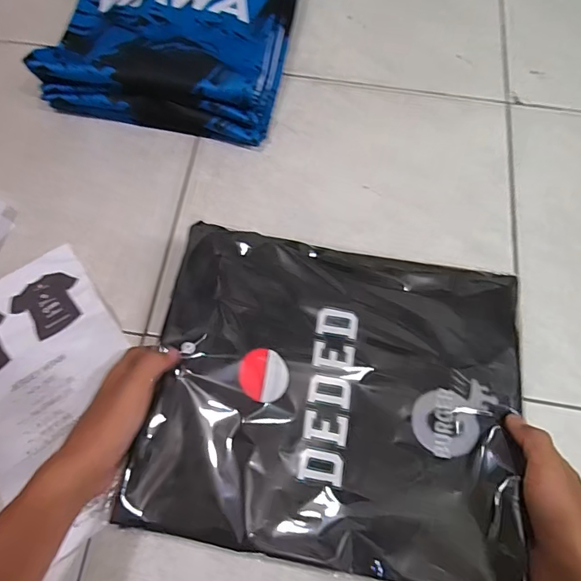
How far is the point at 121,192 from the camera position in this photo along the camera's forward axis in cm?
55.8

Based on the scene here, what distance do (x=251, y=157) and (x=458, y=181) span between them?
0.260 m

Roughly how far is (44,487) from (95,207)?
1.153 ft

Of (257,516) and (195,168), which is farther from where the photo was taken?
(195,168)

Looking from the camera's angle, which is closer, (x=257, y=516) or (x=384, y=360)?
(x=257, y=516)

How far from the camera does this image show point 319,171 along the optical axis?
22.77 inches

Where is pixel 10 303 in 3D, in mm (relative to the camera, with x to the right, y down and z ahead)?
(-308, 14, 476)

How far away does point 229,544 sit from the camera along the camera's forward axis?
346mm

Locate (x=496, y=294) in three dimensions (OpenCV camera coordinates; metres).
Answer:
(0.194, 0.004, 0.455)

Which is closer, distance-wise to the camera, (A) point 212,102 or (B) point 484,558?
(B) point 484,558

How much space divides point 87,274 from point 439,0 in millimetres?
671

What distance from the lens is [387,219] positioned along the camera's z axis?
1.854 ft

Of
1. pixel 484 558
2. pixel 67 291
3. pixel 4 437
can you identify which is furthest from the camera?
pixel 67 291

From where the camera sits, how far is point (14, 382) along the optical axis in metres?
0.449

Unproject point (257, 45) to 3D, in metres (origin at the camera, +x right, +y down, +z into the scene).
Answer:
(-0.045, -0.321, 0.600)

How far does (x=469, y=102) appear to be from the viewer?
0.645 meters

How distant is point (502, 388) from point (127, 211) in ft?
1.454

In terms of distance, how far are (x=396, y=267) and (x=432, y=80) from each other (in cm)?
34.9

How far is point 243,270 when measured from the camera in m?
0.434

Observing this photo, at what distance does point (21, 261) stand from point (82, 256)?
75 millimetres

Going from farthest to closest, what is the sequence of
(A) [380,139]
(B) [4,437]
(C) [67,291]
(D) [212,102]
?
(A) [380,139] > (D) [212,102] > (C) [67,291] > (B) [4,437]

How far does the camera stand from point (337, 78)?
65.5 cm

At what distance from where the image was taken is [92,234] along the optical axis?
1.742 ft
